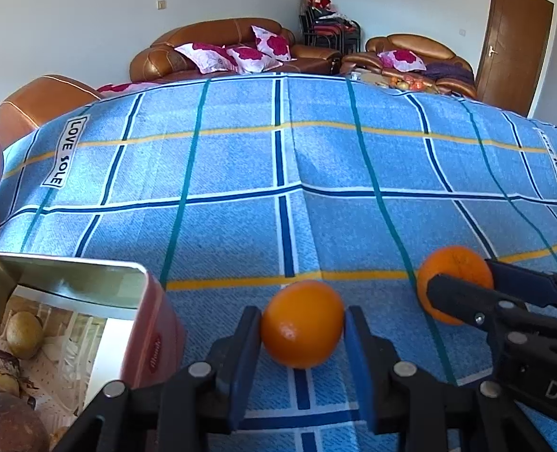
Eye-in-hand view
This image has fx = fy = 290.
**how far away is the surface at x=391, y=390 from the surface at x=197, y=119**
~27.2 cm

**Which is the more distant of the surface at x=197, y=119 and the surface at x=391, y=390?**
the surface at x=197, y=119

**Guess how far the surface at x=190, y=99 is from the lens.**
~27.4 cm

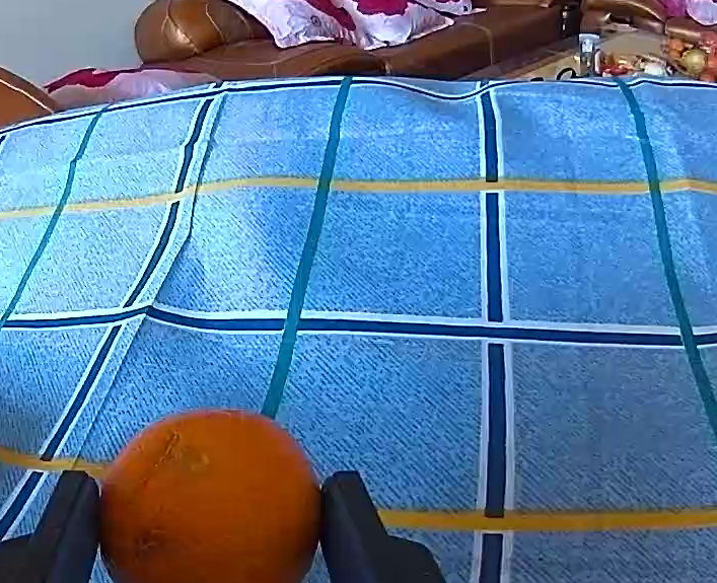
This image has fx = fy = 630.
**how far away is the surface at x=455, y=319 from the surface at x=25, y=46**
~236.3 cm

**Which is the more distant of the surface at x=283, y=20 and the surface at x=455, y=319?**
the surface at x=283, y=20

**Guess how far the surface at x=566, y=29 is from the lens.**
~290.6 cm

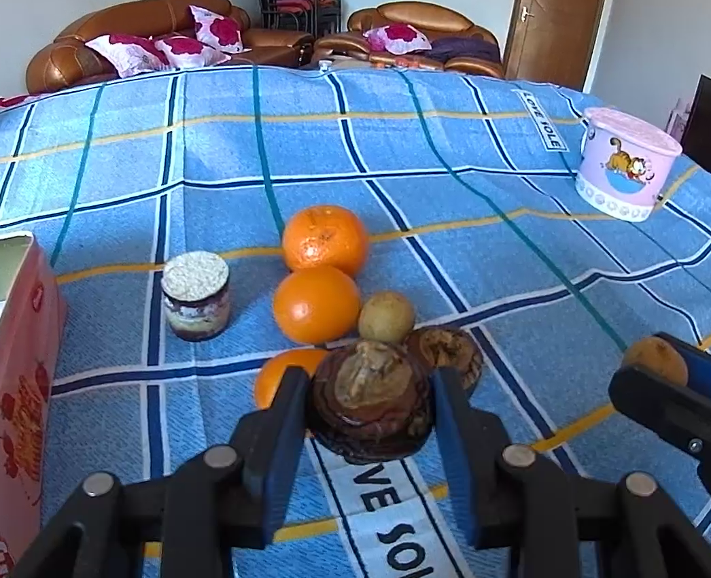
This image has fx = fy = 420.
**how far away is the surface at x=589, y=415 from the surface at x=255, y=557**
~15.2 cm

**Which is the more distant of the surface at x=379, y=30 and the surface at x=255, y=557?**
the surface at x=379, y=30

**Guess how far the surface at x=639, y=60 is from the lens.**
~248.6 cm

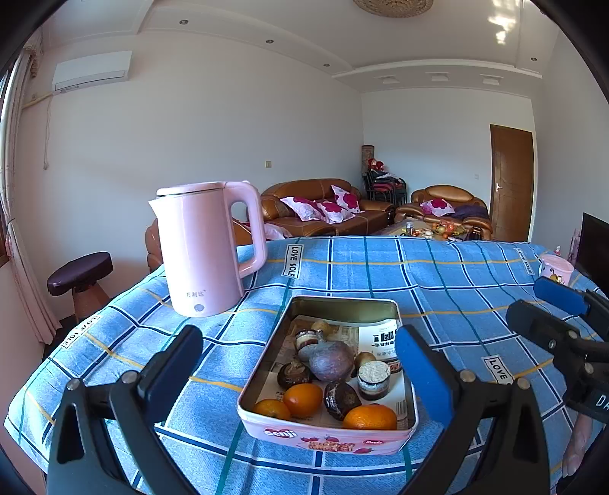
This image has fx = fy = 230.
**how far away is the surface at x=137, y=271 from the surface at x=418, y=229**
~265.9 cm

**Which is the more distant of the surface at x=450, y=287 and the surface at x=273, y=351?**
the surface at x=450, y=287

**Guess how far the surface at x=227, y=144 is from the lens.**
~225.2 cm

